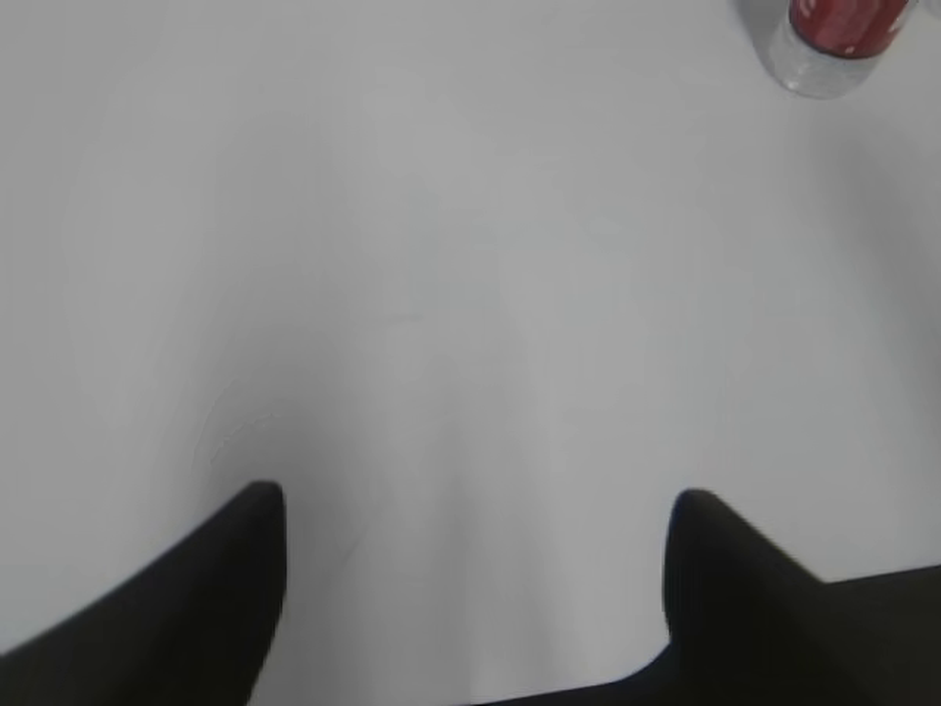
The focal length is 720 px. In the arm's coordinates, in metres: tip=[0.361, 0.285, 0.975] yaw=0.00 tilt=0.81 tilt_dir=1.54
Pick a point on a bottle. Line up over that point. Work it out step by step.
Bottle: pixel (854, 28)
Where the gripper would land: (463, 626)
Offset right in the picture ≈ 0.191 m
Offset up in the picture ≈ 0.276 m
Picture right, in the arm's axes = (cos(yaw), sin(yaw)) = (cos(0.00), sin(0.00)) = (1.000, 0.000)
Picture up, in the arm's axes = (-sin(yaw), cos(yaw)) = (0.000, 1.000)
Move = offset right * picture right + offset up * picture up = 0.191 * (1.000, 0.000) + 0.276 * (0.000, 1.000) = (0.191, 0.276) m
Target = tip + move = (0.361, 0.285) + (0.191, 0.276) = (0.552, 0.561) m
Length of the move = sqrt(0.191^2 + 0.276^2) = 0.336 m
Already lined up (within 0.02 m)? 0.336 >= 0.02, so no
